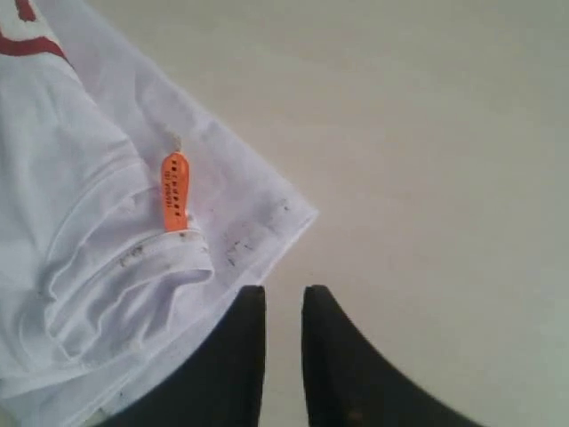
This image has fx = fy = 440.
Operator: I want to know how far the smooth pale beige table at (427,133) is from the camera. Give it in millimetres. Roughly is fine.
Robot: 303 millimeters.
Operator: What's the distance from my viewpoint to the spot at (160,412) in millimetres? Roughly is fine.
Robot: 63 millimeters.
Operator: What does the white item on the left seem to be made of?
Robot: It seems to be made of soft woven or knitted cloth.
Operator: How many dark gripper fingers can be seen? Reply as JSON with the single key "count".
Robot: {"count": 2}
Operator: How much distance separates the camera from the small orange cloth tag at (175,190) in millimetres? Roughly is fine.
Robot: 293 millimeters.
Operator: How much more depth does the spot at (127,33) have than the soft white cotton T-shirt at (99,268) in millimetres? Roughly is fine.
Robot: 56 millimeters.
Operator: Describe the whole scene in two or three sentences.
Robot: A piece of white fabric, partly folded over itself, lies on a plain pale beige surface, with a small orange item with dark markings on it. Some red shows on the fabric near the top left corner. Two dark gripper fingers reach in from the bottom of the view.
